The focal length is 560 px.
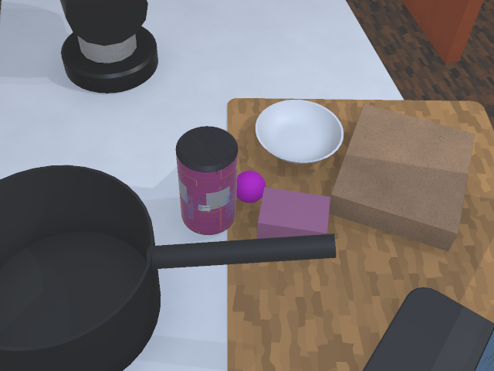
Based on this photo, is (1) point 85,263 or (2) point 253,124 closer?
(1) point 85,263

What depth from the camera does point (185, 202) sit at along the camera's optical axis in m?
0.633

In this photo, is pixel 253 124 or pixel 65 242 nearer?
pixel 65 242

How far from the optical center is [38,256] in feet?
2.102

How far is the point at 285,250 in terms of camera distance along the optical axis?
50.2 cm

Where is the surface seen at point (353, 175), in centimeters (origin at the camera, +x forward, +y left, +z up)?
(68.7, -12.9, 1.2)

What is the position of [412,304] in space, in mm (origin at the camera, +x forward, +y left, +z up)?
(611, -179, -128)

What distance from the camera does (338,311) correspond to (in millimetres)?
613

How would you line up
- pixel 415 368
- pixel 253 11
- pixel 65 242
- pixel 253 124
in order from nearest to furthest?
pixel 415 368
pixel 65 242
pixel 253 124
pixel 253 11

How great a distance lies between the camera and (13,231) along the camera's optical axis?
61.8cm

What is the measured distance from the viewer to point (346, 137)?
30.78 inches

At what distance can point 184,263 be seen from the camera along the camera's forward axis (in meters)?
0.516

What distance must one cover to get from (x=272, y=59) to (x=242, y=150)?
20.2 cm

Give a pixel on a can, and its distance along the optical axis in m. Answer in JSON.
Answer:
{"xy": [208, 178], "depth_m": 0.586}

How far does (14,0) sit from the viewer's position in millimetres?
963

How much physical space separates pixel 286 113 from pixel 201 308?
0.312m

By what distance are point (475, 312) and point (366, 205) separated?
0.164 meters

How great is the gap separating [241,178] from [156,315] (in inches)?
7.57

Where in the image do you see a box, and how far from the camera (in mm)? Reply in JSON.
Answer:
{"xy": [404, 177], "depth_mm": 688}
